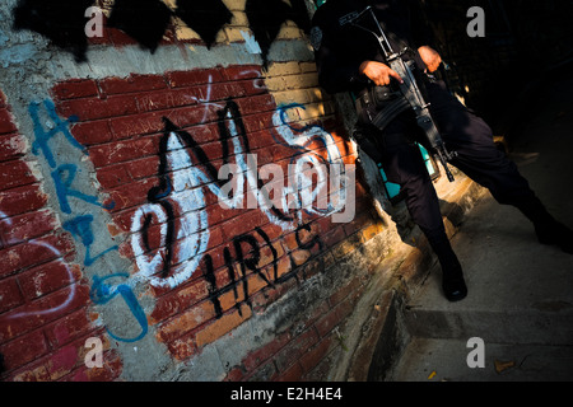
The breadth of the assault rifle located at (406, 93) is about 0.23 m.
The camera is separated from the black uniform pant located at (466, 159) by 1.71 m.
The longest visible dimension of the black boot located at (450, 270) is 0.26 m.
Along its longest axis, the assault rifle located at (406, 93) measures 0.80 m.
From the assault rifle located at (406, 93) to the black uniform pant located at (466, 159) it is 0.38 m.
